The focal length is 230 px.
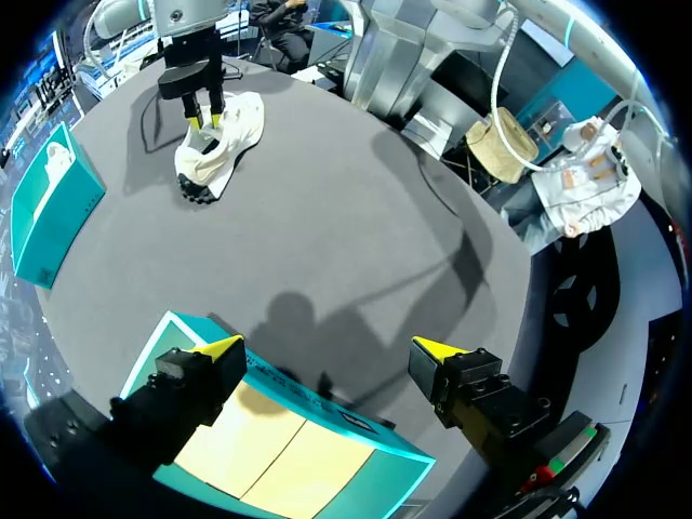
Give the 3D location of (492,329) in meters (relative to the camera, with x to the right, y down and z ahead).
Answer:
(0.363, 0.166, 0.435)

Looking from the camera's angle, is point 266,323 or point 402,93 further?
point 402,93

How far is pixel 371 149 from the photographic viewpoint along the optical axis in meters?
0.487

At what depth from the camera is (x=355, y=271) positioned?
392 mm

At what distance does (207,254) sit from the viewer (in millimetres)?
336

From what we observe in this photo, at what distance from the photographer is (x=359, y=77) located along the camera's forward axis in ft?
2.271

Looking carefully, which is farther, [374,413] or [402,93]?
[402,93]

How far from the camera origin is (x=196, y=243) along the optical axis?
336mm

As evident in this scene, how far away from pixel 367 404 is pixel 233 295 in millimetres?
285

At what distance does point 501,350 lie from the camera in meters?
0.426

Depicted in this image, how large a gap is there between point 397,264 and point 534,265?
554 millimetres

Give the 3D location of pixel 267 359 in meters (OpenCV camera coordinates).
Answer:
(-0.109, 0.153, 0.314)

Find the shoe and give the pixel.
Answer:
[222,146]

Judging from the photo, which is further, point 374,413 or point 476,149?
point 476,149

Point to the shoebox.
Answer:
(324,402)

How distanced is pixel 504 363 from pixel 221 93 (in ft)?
2.677

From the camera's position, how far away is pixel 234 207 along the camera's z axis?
1.218 ft

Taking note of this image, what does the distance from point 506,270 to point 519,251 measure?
12.0cm

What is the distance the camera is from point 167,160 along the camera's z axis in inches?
14.14
